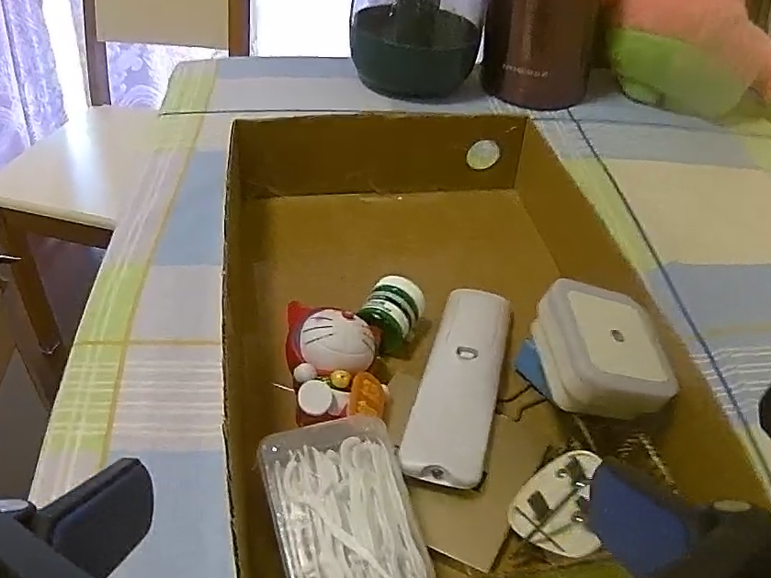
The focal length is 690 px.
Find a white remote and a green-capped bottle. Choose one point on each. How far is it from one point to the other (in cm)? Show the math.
White remote: pixel (457, 387), depth ≈ 33.4 cm
Green-capped bottle: pixel (397, 304), depth ≈ 36.6 cm
Difference in the image plane ≈ 4.9 cm
Depth difference = 36.6 − 33.4 = 3.2 cm
Total distance = √(difference in the image plane² + depth difference²) = √(4.9² + 3.2²) = 5.9 cm
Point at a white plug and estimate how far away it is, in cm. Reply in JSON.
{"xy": [553, 506], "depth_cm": 28.4}
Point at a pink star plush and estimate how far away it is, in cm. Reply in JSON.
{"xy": [696, 10], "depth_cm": 55.8}
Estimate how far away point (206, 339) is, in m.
0.38
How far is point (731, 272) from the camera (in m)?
0.45
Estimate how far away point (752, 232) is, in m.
0.49
